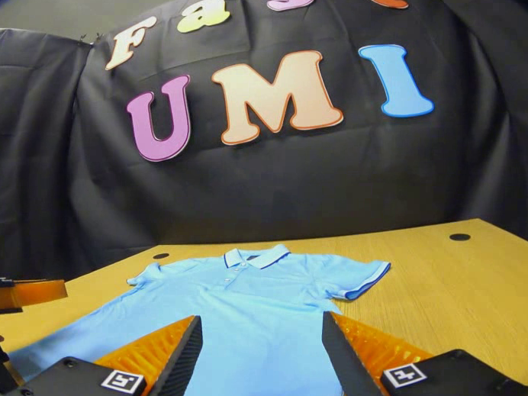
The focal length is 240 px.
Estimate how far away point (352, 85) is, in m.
0.583
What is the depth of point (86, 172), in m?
0.864
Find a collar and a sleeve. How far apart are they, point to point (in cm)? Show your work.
Collar: at (276, 252), depth ≈ 56.6 cm
Sleeve: at (347, 275), depth ≈ 39.6 cm
Difference across the image ≈ 11.6 cm
Depth difference = 56.6 − 39.6 = 17.0 cm
Distance = √(difference across the image² + depth difference²) = √(11.6² + 17.0²) = 20.6 cm
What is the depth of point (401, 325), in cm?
24.1
